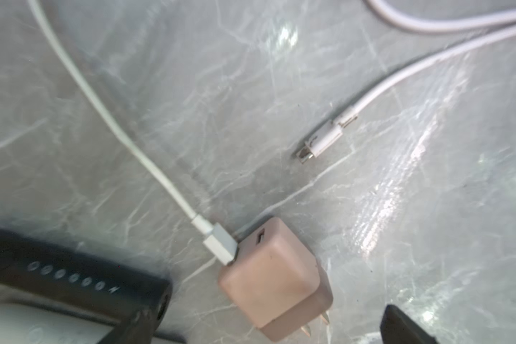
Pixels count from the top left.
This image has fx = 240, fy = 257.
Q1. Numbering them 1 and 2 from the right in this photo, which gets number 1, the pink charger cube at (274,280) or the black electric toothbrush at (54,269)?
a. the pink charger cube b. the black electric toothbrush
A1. a

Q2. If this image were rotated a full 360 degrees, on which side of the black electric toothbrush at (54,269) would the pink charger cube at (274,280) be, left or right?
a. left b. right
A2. b

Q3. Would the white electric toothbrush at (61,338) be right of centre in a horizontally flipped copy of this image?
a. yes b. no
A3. a

